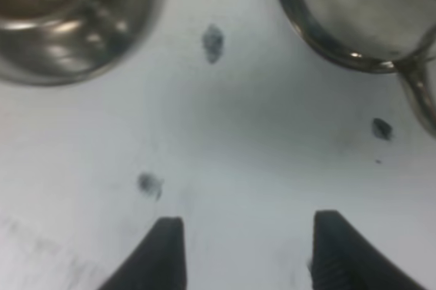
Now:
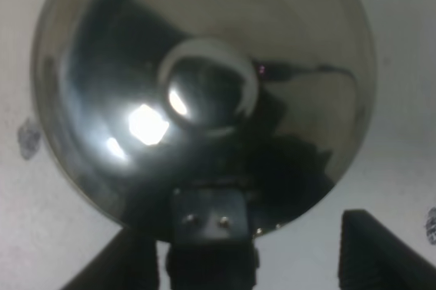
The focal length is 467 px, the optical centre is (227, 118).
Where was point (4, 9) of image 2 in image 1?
out of view
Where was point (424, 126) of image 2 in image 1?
out of view
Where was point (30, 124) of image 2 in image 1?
[212, 32]
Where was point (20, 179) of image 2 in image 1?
[206, 83]
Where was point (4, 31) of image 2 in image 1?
out of view
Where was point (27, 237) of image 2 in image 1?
[215, 137]
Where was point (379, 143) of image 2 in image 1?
out of view
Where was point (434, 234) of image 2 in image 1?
out of view
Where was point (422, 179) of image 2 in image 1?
out of view
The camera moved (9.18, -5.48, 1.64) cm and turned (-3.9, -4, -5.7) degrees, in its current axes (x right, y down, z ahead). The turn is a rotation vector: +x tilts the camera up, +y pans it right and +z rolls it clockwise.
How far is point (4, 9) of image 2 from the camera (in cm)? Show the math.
Same point in image 1: out of view, so can't triangulate
Estimated depth ≈ 18.5 cm
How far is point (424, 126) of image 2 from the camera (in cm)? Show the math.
Same point in image 1: out of view, so can't triangulate
Estimated depth ≈ 19.4 cm
